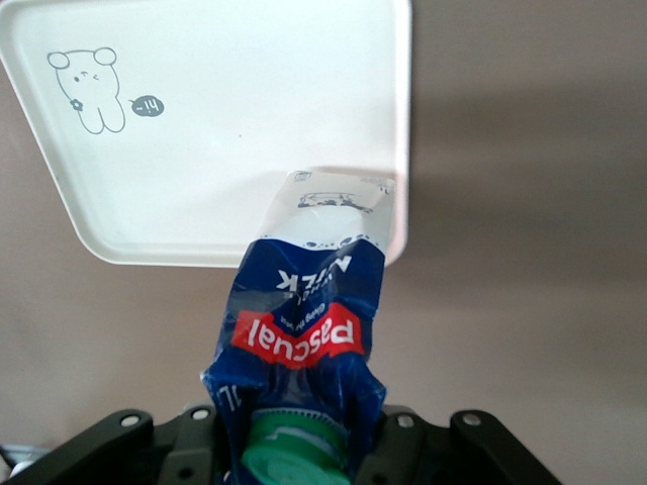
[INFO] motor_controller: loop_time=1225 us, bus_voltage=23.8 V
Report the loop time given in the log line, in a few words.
1225 us
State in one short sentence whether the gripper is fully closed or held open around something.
The gripper is held open around a carton.
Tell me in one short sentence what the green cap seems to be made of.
The green cap seems to be made of plastic.
How much distance separates the camera from the milk @ (x=303, y=323)? I need it in centimeters.
Roughly 13.3 centimetres from the viewpoint.
Which is the far one, point (x=35, y=248) or point (x=246, y=330)?
Point (x=35, y=248), I'd say.
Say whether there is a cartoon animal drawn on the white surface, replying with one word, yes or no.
Yes
